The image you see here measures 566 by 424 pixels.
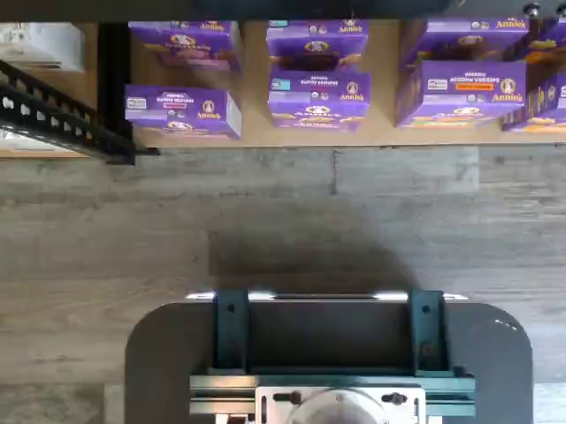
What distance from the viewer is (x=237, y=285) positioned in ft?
3.409

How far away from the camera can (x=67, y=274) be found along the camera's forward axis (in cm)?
105.1

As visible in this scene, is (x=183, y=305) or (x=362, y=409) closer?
(x=362, y=409)

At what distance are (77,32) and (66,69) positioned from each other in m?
0.065

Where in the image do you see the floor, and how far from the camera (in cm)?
(354, 229), 103.1 cm

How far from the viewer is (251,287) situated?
40.86 inches

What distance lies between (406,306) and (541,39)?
0.468 meters

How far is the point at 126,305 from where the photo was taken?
1.047m

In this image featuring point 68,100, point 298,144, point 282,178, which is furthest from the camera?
point 282,178

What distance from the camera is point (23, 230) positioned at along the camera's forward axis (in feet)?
3.457

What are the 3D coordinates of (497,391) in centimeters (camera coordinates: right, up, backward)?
(26.0, -21.4, -67.6)

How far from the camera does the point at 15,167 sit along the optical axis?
1.053m

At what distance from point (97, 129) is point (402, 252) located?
0.587 m

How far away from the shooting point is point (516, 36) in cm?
76.8

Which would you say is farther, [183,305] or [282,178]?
[282,178]

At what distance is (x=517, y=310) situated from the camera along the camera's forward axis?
101.9 centimetres

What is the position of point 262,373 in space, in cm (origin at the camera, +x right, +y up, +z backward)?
(-3.3, -17.9, -63.0)

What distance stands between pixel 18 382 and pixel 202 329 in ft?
1.933
